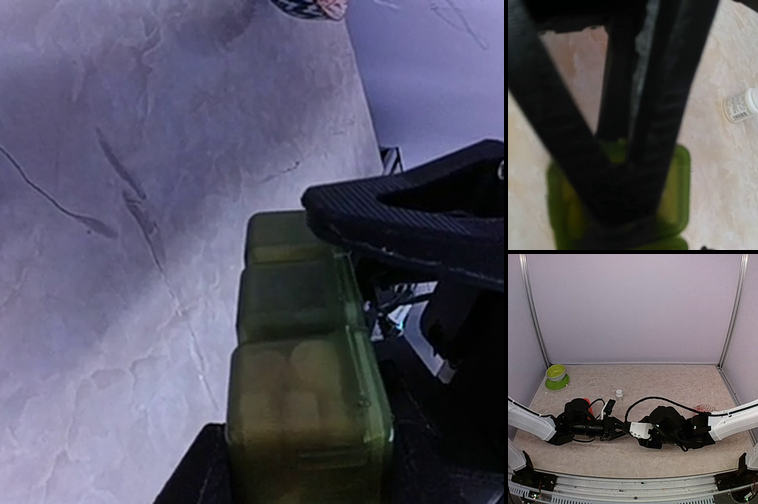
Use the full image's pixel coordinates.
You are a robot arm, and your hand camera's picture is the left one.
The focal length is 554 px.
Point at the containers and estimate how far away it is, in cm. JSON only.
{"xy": [308, 423], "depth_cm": 7.1}
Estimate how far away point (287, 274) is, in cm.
10.8
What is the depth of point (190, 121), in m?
0.29
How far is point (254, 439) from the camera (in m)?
0.07
